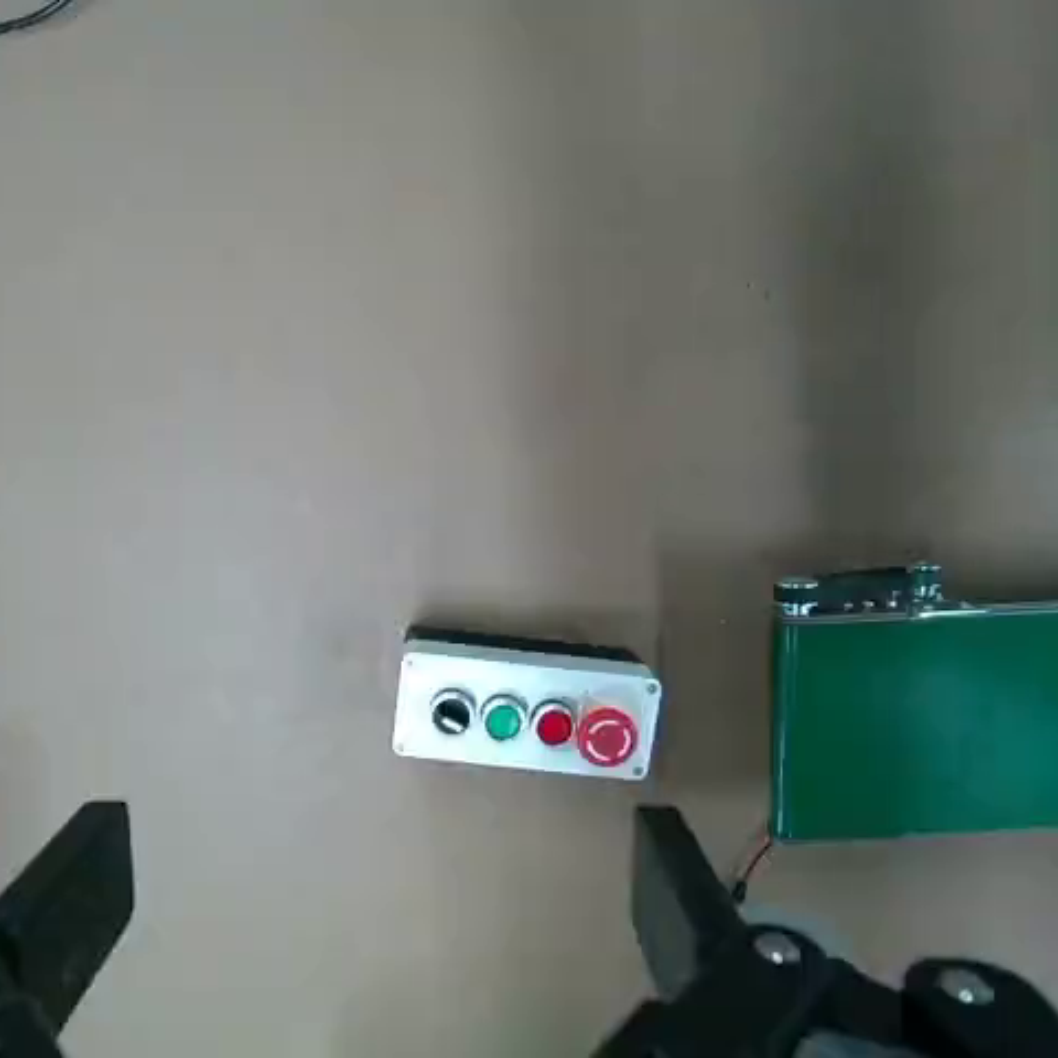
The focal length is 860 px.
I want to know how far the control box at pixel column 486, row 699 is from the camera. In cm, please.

approximately 55.5 centimeters

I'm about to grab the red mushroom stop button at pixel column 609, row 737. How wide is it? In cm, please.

approximately 3.6 centimeters

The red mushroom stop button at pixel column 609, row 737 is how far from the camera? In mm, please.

approximately 541 millimeters

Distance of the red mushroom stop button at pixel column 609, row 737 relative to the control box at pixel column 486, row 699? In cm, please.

approximately 8.1 centimeters

